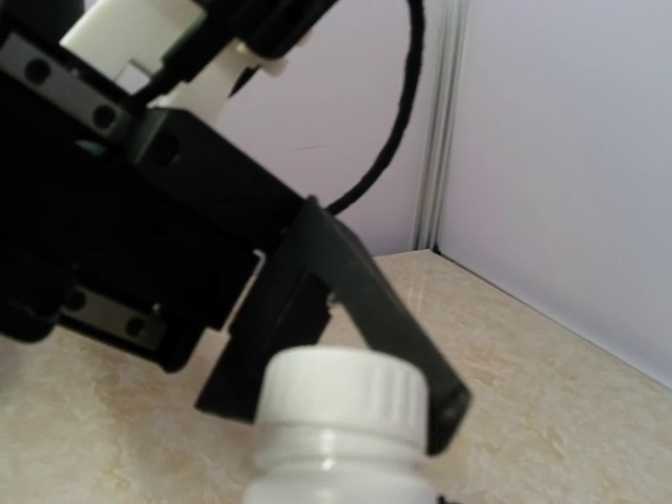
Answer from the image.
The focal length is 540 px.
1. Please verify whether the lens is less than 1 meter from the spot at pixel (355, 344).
Yes.
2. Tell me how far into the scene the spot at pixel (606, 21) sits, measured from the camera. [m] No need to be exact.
0.62
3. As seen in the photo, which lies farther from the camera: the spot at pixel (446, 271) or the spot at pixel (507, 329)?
spot at pixel (446, 271)
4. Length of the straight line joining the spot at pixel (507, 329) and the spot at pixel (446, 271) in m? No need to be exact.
0.18
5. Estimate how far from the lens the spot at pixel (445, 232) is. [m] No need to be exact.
0.96
